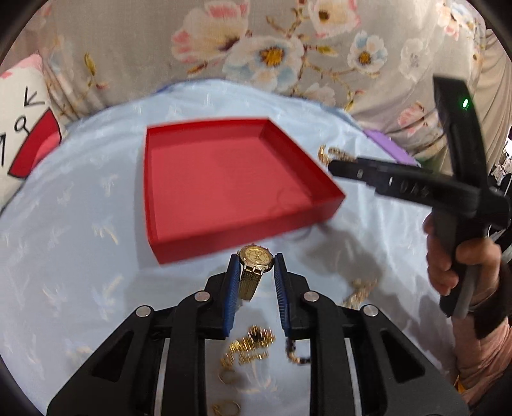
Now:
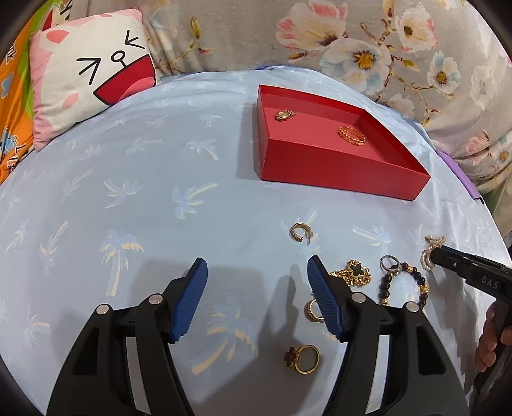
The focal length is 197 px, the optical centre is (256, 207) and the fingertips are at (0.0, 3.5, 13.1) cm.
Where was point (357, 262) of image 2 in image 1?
[257, 328]
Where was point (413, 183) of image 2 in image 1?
[326, 208]
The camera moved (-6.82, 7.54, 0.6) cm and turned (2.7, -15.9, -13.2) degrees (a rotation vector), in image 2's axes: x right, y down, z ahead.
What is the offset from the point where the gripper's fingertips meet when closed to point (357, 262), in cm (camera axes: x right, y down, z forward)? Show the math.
Same point in image 1: (257, 328)
Lens distortion: too large to triangulate
Depth by eye ≈ 14.7 cm
Right of the camera ≈ 8.6 cm
Down from the camera ≈ 4.6 cm
Offset = (right, down, depth) - fingertips = (8.6, 4.6, 14.7) - (0.0, 3.5, 13.1) = (8.6, 1.1, 1.6) cm
Would the fingertips close on that exact spot? no
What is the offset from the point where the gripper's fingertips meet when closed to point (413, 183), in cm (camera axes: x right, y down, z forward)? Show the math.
Same point in image 1: (326, 208)
Lens distortion: too large to triangulate
Depth by eye ≈ 20.3 cm
Right of the camera ≈ 21.3 cm
Down from the camera ≈ -3.3 cm
Offset = (right, down, depth) - fingertips = (21.3, -3.3, 20.3) - (0.0, 3.5, 13.1) = (21.3, -6.8, 7.2) cm
Would the fingertips close on that exact spot? no
